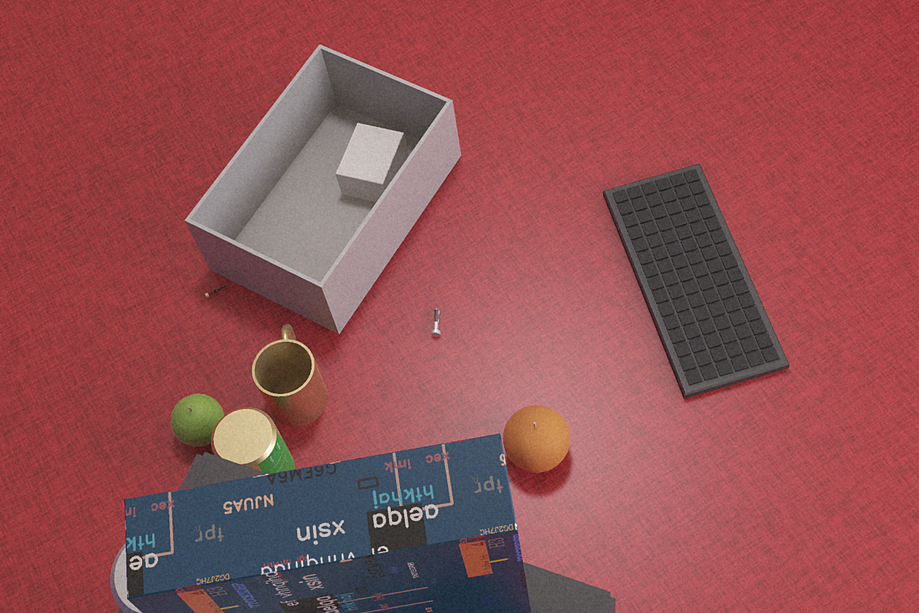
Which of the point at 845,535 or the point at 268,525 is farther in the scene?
the point at 845,535

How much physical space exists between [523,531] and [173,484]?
1.376ft

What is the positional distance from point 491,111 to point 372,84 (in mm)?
172

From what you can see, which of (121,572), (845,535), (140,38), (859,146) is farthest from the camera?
(140,38)

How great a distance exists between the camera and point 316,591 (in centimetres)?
70.1

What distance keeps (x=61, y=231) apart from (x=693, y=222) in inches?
32.49

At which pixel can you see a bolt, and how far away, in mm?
[436,324], 1649 mm

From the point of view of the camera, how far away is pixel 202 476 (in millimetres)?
1030

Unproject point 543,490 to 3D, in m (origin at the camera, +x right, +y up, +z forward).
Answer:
(0.097, -0.212, 1.543)

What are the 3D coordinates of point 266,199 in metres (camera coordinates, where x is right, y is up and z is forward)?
(-0.255, 0.141, 1.767)

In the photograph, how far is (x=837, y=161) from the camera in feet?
5.63

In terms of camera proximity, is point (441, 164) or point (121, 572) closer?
point (121, 572)

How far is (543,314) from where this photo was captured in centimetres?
165.1

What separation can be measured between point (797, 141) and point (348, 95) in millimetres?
592

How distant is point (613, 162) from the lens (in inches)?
68.80

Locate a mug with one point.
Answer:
(288, 375)

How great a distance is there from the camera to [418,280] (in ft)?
5.55

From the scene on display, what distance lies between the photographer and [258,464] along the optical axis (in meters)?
1.48

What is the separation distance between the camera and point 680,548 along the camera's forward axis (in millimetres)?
1497
